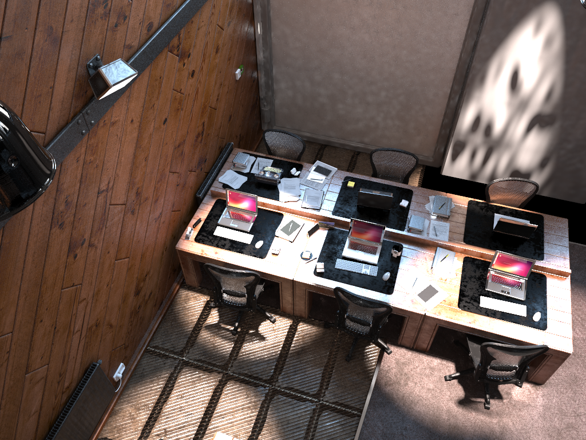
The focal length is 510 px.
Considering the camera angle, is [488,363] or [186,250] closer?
[488,363]

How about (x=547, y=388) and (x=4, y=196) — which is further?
(x=547, y=388)

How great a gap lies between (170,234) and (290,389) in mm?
2130

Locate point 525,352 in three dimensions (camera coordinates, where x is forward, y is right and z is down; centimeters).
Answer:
(445, 203, 116)

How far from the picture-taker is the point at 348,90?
7016mm

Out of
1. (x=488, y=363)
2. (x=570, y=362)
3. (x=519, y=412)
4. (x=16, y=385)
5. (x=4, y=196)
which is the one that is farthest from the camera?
(x=570, y=362)

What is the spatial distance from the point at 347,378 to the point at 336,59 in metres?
4.03

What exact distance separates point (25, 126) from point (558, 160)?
6328 mm

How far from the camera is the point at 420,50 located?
20.6 feet

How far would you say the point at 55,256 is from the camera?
3828 millimetres

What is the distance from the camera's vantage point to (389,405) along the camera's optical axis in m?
5.16

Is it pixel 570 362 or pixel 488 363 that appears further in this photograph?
pixel 570 362

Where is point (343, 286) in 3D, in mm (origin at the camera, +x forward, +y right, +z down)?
(5236, 517, 682)

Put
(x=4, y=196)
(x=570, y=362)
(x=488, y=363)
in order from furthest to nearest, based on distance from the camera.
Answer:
(x=570, y=362) > (x=488, y=363) > (x=4, y=196)

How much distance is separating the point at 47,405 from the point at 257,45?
194 inches

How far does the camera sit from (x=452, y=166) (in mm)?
6997

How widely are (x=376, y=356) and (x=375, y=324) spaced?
0.62 m

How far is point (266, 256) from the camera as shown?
5486mm

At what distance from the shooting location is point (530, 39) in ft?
17.8

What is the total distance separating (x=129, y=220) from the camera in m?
4.73

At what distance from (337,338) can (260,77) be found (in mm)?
3799

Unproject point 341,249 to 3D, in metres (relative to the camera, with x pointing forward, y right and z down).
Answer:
(5.54, 0.53, 0.32)

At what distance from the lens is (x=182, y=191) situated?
5706 mm
